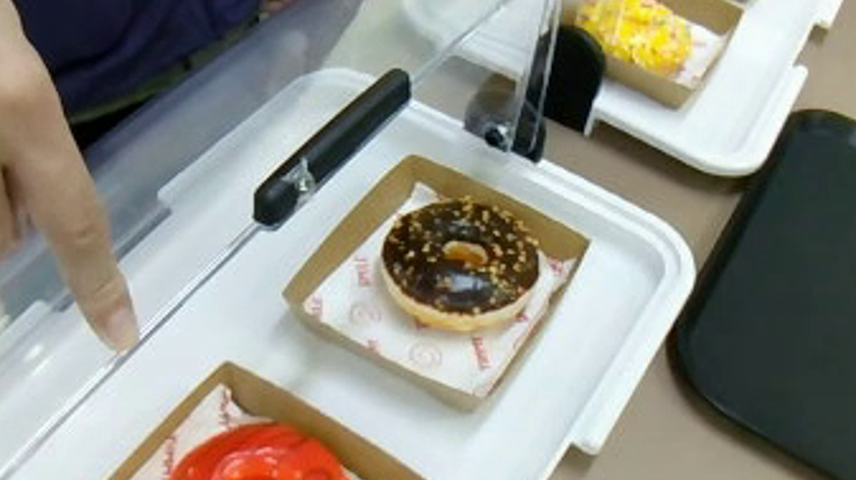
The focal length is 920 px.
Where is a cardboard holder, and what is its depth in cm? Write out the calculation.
Pixel: (562, 245)
Edge pixels: (339, 225), (543, 333)
Apparent size = √((543 - 339)² + (333 - 225)²) = 231 px
Physical size ≈ 13.7 cm
Distance = focal length × physical size / apparent size = 920 × 13.7 / 231 = 54.6 cm
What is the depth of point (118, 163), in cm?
34.5
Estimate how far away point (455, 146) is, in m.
0.604
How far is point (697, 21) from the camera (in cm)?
74.7
